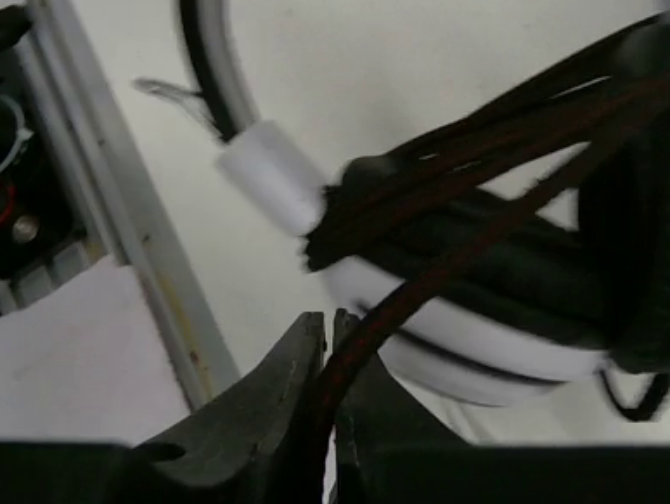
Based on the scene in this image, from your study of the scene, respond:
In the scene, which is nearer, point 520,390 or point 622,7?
point 520,390

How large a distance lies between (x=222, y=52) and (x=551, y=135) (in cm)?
10.2

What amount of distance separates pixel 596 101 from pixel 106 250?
35.7cm

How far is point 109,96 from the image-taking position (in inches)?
19.01

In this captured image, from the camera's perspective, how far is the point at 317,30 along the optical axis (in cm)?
43.5

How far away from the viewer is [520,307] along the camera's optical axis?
0.175 metres

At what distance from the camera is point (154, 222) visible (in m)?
0.442

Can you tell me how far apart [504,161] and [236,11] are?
0.340 m

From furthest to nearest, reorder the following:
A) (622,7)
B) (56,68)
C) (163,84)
(56,68), (163,84), (622,7)

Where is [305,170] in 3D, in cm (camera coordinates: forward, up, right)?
(20.9, 2.5, -0.9)

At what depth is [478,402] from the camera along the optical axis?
0.637 ft

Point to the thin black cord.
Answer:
[423, 288]

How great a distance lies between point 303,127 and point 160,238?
116 mm

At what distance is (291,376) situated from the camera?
10.4 centimetres

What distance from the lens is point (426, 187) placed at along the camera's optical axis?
0.592 feet

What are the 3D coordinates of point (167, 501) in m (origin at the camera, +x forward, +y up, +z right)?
(0.034, -0.013, -0.008)

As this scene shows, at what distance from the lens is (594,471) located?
33mm

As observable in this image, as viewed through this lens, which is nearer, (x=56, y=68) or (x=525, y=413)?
(x=525, y=413)
